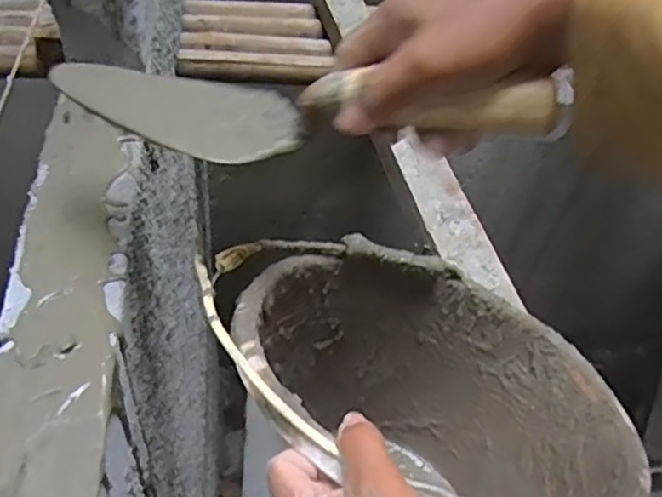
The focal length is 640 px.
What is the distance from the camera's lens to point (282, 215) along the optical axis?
2043 millimetres

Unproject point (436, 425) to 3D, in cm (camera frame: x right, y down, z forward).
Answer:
(9.6, 16.1, 57.8)

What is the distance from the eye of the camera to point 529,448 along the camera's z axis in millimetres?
515

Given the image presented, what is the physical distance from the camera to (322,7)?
3.616ft

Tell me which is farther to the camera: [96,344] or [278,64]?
[278,64]

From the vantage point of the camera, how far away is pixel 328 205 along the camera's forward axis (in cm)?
201.3

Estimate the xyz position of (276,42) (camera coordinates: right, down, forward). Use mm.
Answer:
(-93, -355, 1099)

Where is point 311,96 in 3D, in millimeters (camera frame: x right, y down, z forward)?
(-11, -86, 359)

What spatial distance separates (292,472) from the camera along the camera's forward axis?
1.073 feet

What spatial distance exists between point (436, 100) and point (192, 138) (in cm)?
14.0

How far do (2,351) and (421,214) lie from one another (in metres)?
0.500

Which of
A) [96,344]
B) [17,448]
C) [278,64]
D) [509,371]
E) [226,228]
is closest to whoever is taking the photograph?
[17,448]

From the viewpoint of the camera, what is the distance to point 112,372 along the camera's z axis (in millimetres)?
388

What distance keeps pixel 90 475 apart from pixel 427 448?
33.0 centimetres

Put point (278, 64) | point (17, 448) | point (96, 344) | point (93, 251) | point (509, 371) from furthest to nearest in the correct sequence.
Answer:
point (278, 64), point (509, 371), point (93, 251), point (96, 344), point (17, 448)

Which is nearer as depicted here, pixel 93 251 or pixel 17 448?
pixel 17 448

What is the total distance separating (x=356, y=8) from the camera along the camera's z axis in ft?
3.530

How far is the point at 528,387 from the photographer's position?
0.526 metres

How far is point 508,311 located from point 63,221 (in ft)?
1.163

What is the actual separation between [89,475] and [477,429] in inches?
13.32

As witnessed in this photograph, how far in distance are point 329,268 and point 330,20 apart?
28.62 inches

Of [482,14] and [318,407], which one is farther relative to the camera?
[318,407]

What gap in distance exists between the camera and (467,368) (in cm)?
55.3
